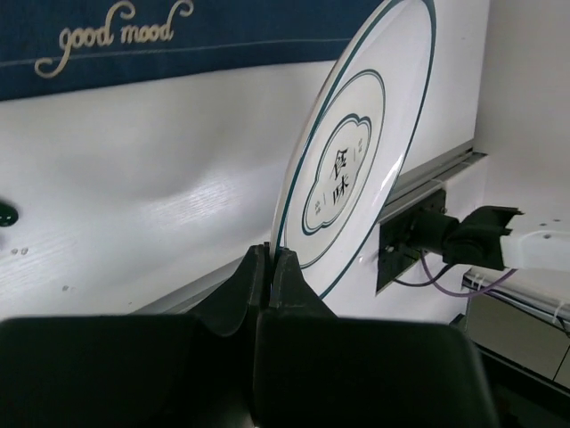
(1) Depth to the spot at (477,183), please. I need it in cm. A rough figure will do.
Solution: approximately 72 centimetres
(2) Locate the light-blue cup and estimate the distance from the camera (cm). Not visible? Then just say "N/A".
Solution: N/A
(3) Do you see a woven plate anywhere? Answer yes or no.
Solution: no
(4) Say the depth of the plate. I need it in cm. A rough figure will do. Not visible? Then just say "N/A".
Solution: approximately 21 centimetres
